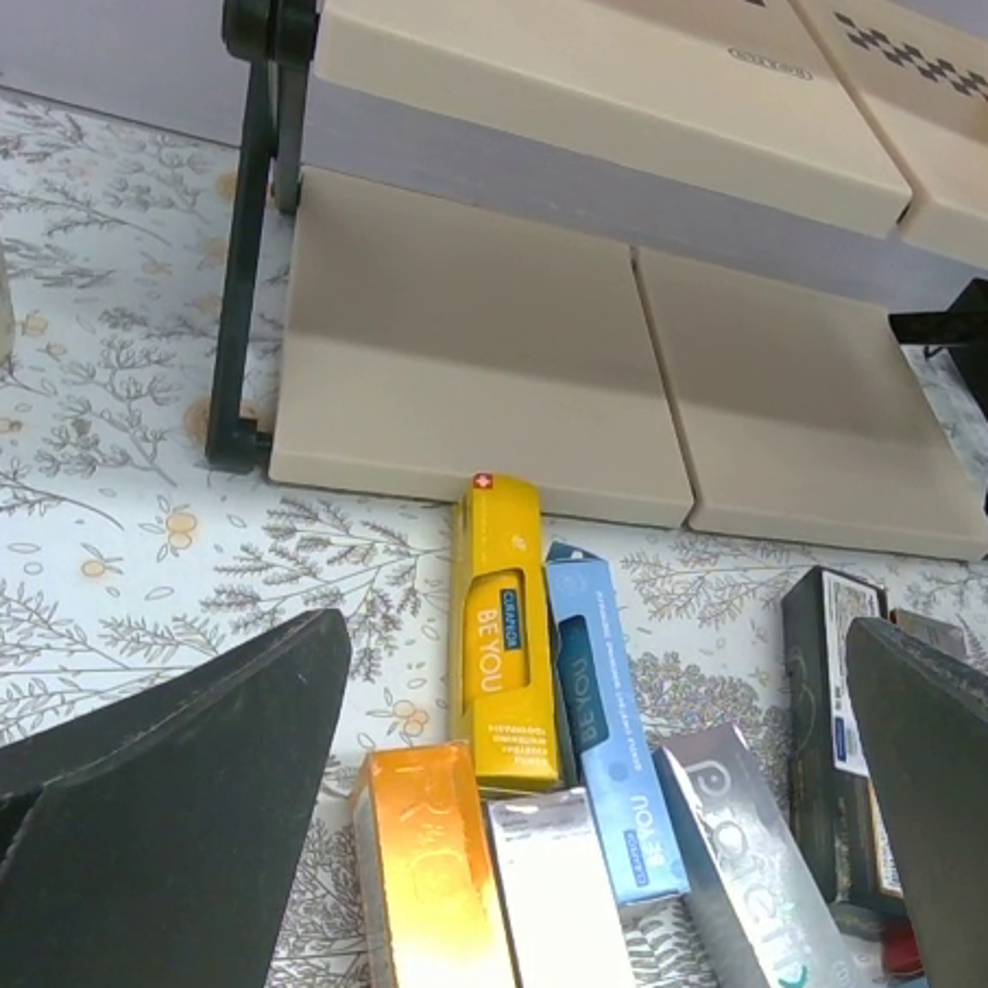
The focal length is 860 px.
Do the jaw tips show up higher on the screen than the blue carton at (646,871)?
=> yep
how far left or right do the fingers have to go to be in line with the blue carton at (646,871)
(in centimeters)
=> 1.9 centimeters right
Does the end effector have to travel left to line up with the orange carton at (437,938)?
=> yep
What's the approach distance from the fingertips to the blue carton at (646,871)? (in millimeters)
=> 32 millimeters
